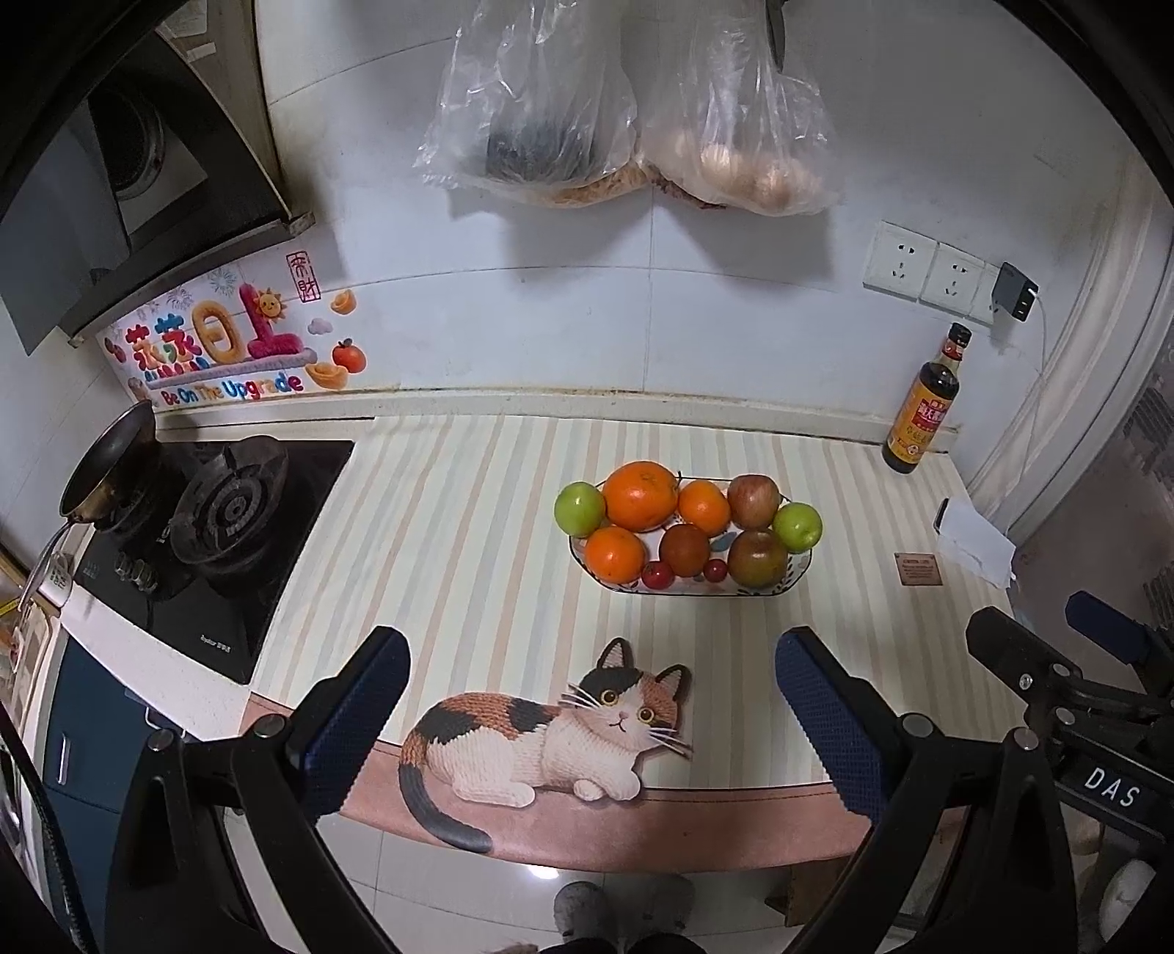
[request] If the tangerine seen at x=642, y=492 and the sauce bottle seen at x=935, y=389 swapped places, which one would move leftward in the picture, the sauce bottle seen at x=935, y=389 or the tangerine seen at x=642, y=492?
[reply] the sauce bottle
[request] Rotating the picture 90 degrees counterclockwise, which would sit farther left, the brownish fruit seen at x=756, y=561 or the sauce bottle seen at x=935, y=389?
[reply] the sauce bottle
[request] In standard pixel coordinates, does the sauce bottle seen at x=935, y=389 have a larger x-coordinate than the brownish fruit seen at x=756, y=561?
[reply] yes
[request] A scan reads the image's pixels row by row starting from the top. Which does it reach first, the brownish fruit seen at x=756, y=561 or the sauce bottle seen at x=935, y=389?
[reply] the sauce bottle
